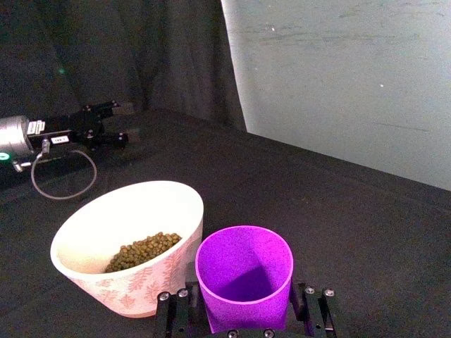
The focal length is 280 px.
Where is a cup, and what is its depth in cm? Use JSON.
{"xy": [132, 213], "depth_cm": 30.7}
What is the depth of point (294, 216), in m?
0.338
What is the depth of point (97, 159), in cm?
58.6
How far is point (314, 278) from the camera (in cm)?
25.8
